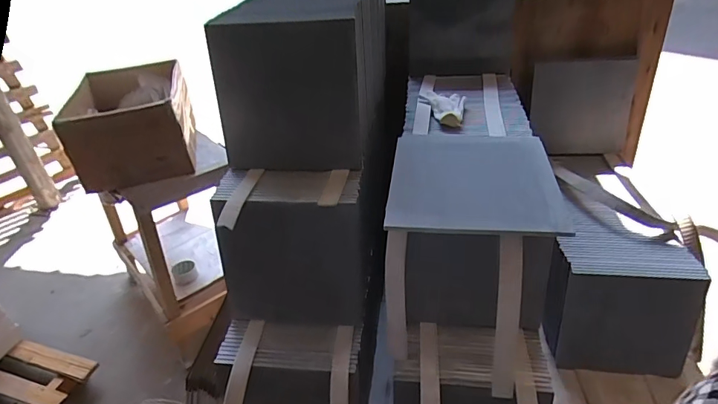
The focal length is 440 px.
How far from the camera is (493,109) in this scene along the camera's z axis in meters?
1.172

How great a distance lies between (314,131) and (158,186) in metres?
0.554

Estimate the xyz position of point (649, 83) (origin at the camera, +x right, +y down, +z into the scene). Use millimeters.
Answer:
(921, -376, 1410)

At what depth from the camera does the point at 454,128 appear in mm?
1102

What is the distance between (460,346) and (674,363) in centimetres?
67.9

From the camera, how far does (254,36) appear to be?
905mm

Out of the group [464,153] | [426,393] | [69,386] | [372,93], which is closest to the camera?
[426,393]

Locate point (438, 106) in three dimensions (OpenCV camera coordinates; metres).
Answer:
(0.210, -0.251, 1.167)

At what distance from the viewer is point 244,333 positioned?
97.7 centimetres

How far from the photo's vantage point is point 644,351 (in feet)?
3.862

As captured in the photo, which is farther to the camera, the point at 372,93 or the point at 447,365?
the point at 372,93

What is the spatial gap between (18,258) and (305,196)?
7.241ft

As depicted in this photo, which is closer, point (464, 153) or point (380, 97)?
point (464, 153)

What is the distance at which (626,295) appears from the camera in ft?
3.701

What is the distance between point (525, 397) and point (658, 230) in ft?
2.142

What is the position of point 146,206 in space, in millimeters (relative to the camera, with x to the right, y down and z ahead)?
(-619, 14, 1296)

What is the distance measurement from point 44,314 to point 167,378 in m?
0.858

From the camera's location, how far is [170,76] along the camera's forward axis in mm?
1464

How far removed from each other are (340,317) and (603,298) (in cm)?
69.1

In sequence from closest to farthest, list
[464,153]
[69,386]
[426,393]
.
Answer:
1. [426,393]
2. [464,153]
3. [69,386]

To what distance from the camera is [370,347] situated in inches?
50.08

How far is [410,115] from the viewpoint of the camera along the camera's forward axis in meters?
1.168

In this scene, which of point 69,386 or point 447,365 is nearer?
point 447,365
